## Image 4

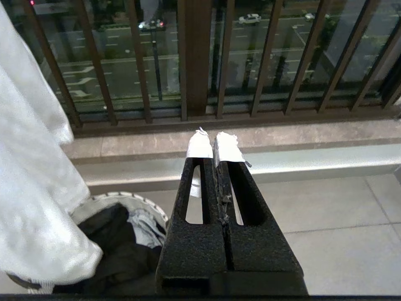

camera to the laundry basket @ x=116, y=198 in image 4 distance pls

0.793 meters

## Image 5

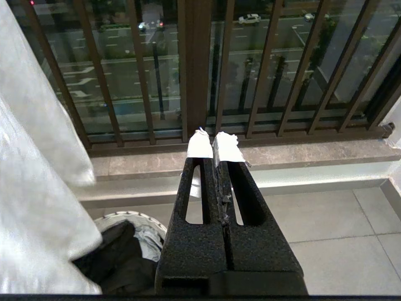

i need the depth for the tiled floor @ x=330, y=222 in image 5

1.240 meters

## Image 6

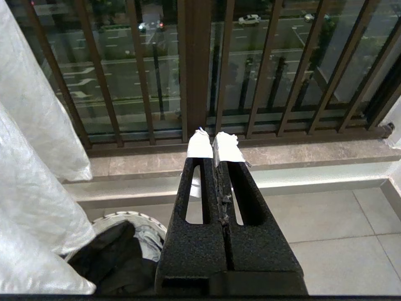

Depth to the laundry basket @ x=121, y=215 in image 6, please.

0.891 meters

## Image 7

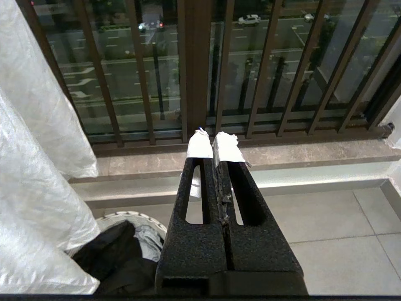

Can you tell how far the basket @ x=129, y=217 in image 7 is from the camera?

0.877 meters

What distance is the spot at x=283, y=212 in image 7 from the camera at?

1.261 meters

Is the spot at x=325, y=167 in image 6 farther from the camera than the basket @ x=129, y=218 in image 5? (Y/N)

Y

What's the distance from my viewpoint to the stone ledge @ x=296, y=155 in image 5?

1.123 meters

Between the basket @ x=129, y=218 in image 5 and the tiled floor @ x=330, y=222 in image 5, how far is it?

0.902 meters

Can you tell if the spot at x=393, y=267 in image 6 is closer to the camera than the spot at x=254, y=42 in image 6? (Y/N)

N

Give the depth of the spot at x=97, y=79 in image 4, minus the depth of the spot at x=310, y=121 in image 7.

-0.169 meters

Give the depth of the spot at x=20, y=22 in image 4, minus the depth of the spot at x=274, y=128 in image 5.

-0.333 meters

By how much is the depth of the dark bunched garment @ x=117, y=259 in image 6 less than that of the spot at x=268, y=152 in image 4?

0.288 meters

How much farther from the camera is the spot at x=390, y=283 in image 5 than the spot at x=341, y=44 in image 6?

0.167 meters

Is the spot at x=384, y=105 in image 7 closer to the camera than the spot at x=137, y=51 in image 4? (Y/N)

N

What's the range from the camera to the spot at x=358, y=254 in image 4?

1.037 meters

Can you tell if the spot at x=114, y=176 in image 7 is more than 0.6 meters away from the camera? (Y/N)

Y

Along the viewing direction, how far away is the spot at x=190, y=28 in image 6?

0.821 meters

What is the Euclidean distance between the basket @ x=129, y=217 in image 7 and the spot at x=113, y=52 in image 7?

0.557 meters

